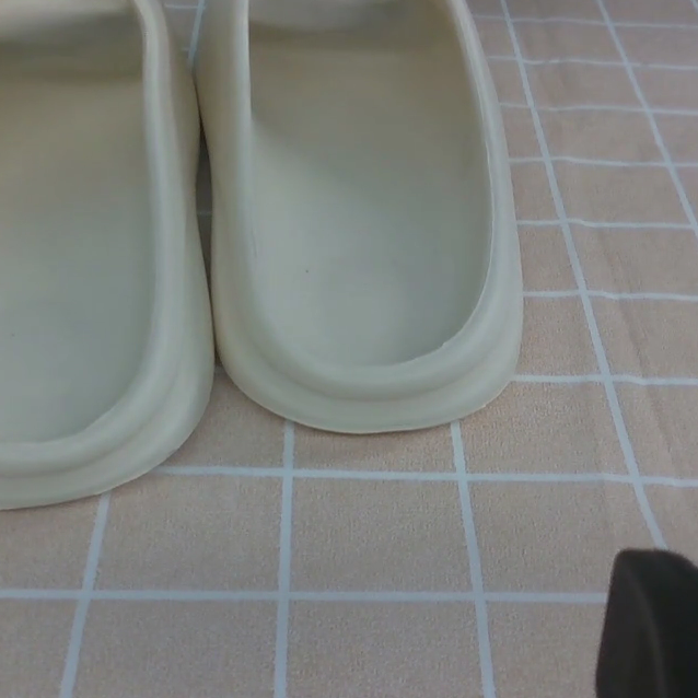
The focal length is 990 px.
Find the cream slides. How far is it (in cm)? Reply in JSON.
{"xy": [361, 194], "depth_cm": 34.3}
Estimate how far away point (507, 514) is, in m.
0.274
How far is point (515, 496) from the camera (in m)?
0.279
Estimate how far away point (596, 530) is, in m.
0.271
